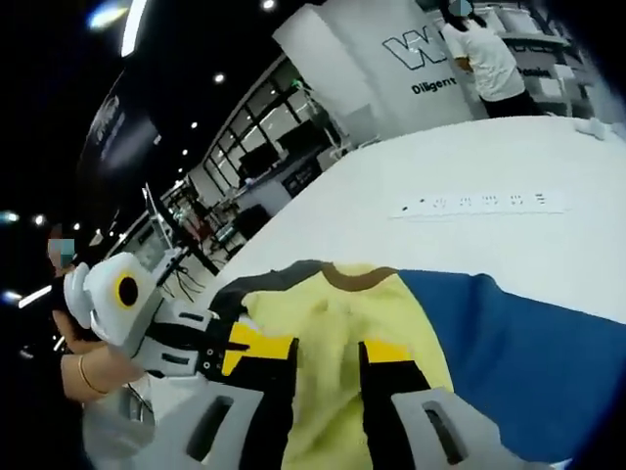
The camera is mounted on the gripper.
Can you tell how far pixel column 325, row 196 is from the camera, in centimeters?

around 58.2 centimeters

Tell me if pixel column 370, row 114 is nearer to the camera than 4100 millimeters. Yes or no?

yes

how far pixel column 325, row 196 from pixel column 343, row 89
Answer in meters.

around 2.004 meters

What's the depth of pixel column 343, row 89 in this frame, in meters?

around 1.800 meters

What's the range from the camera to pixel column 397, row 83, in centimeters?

around 169.8 centimeters

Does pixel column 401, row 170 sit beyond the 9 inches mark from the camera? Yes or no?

yes

